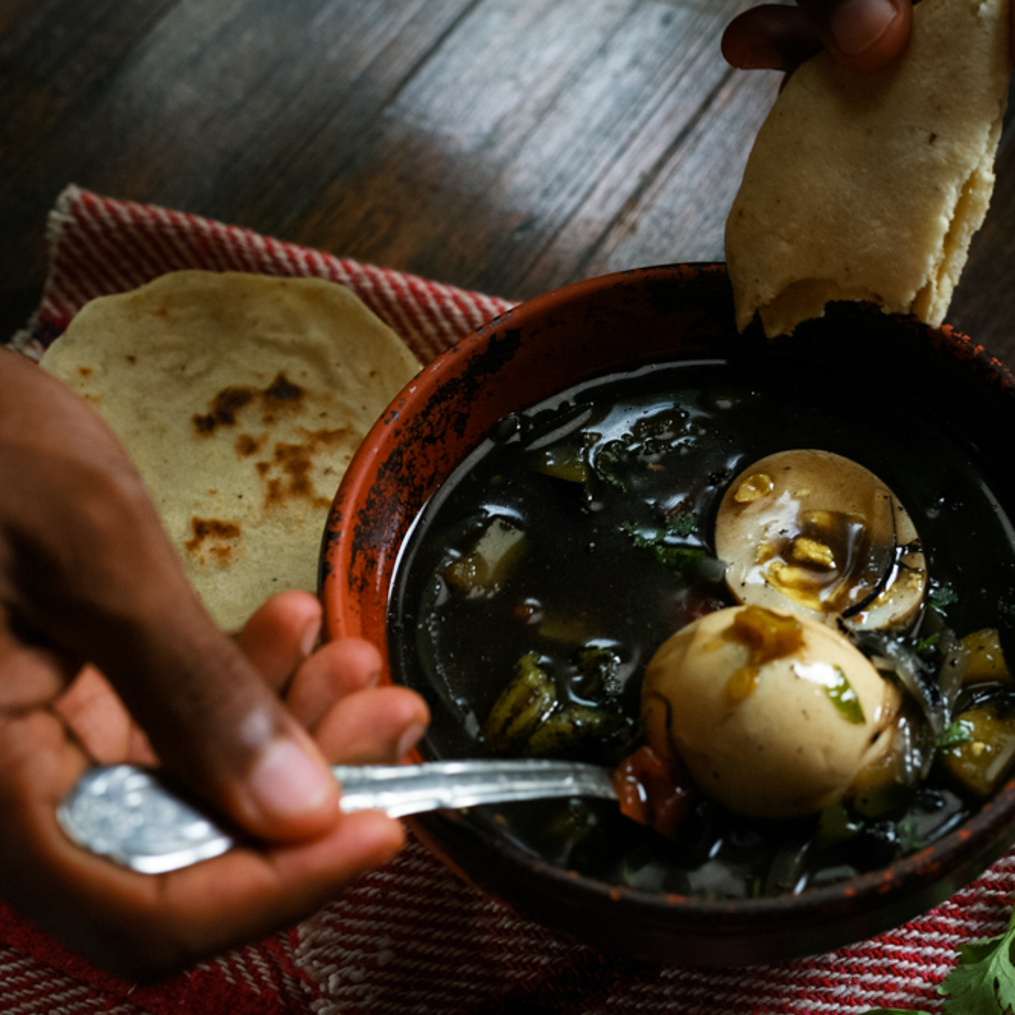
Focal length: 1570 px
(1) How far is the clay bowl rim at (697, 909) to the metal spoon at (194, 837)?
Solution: Roughly 3.9 inches
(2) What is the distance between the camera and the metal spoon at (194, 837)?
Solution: Roughly 11.1 inches
